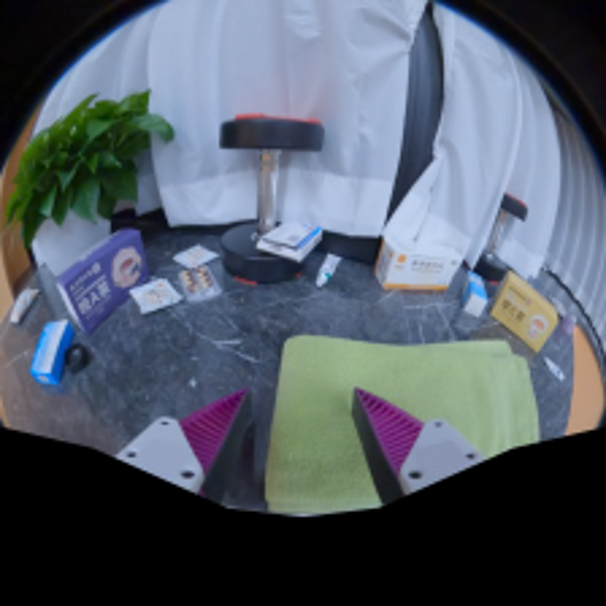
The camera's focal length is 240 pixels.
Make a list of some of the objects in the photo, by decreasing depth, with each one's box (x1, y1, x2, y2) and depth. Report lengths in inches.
white tube: [317, 254, 341, 287]; 17.7 in
white packet: [173, 243, 219, 268]; 17.3 in
white orange box: [376, 238, 463, 292]; 15.6 in
blue white small box: [463, 273, 487, 317]; 14.5 in
pill blister pack: [179, 265, 222, 303]; 14.4 in
blue white small box: [257, 222, 322, 262]; 14.0 in
white packet: [130, 279, 181, 314]; 12.8 in
black dumbbell: [219, 114, 325, 284]; 9.7 in
green towel: [265, 335, 538, 514]; 6.2 in

